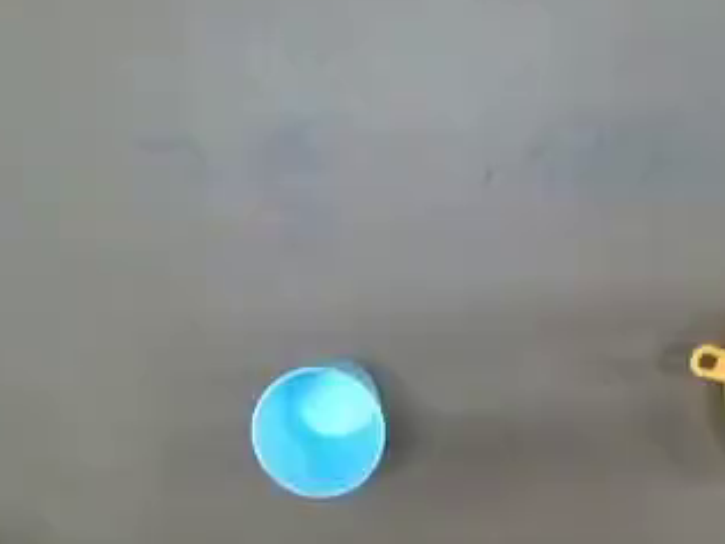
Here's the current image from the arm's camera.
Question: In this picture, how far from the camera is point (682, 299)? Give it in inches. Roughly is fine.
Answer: Point (682, 299) sits about 22 inches away.

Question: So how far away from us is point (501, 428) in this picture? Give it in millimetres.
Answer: It's roughly 582 millimetres from the lens.

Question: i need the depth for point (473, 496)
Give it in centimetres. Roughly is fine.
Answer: 59 centimetres.

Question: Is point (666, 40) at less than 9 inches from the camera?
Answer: No.

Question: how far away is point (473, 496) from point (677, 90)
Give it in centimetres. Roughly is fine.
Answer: My estimate is 30 centimetres.

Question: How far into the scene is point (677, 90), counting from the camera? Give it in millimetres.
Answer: Around 551 millimetres.

